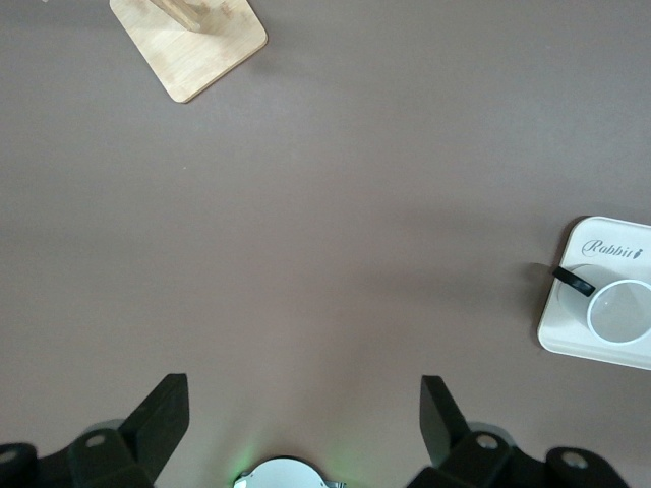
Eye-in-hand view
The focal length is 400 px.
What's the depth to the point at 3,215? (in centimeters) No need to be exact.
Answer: approx. 61 cm
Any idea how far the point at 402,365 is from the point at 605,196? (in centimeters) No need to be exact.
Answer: approx. 40 cm
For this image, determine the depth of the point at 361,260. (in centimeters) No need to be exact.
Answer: approx. 61 cm
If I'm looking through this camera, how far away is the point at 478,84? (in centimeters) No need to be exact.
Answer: approx. 54 cm
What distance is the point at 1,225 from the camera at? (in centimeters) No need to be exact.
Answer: approx. 62 cm
